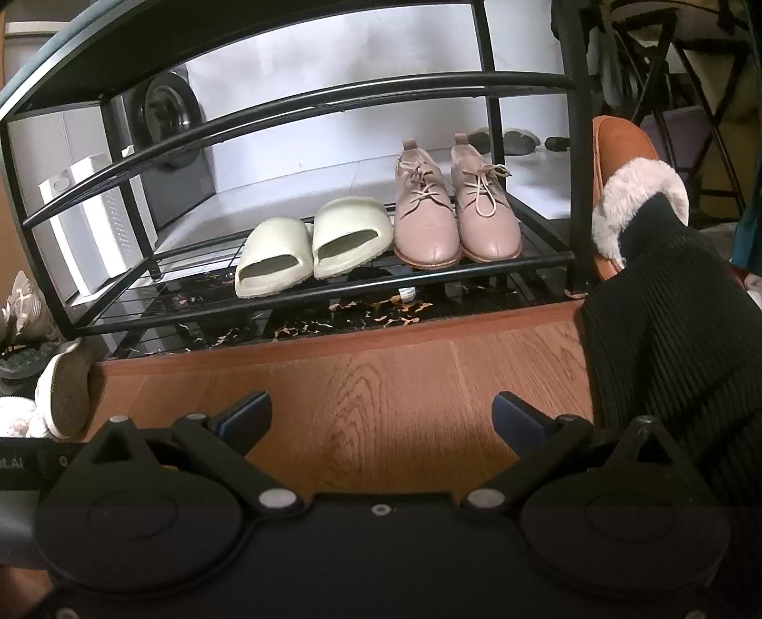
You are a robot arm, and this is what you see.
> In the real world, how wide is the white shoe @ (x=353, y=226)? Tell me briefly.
That'd be about 10.1 centimeters.
